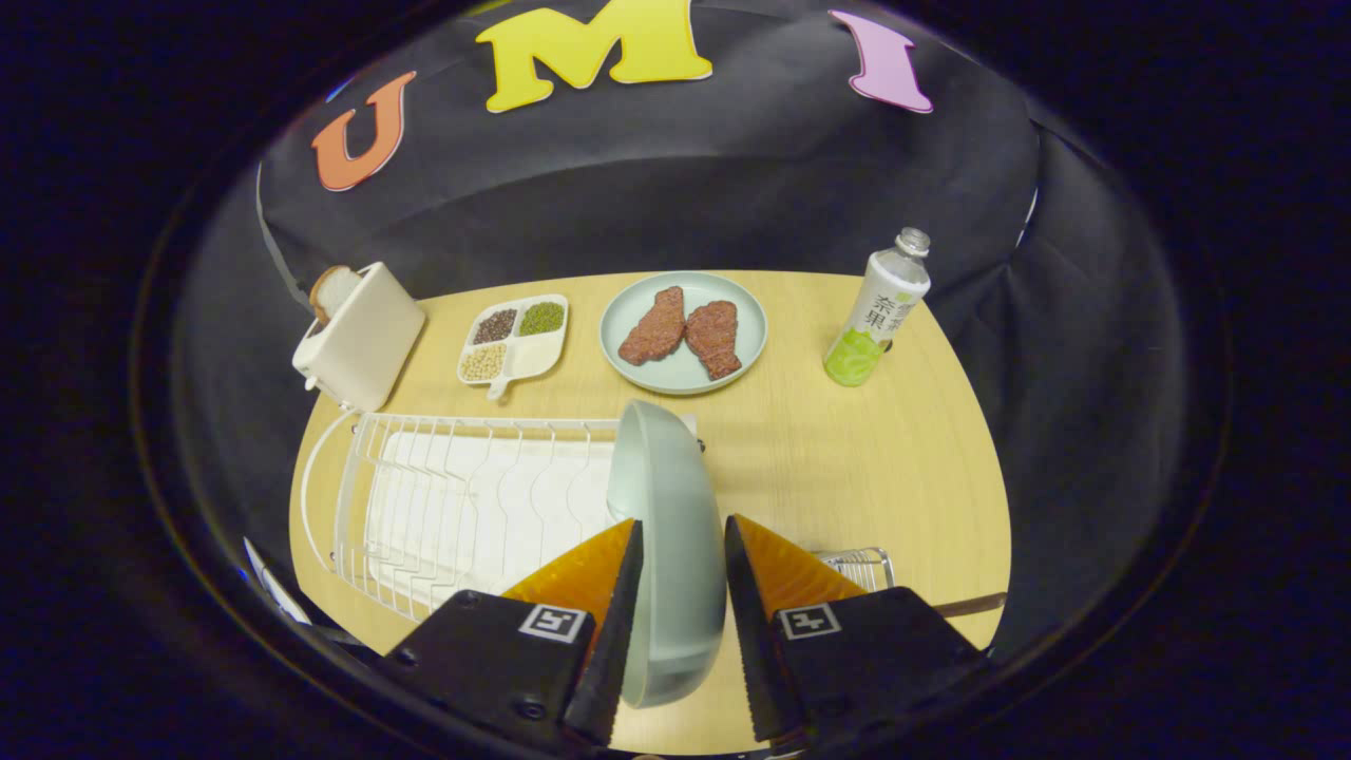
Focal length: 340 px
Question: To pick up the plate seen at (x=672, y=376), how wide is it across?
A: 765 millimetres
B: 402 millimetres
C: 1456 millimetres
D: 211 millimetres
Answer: D

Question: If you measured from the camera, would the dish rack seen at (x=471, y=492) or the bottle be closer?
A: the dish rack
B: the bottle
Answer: B

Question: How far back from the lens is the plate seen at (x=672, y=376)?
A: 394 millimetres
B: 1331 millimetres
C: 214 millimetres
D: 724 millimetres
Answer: A

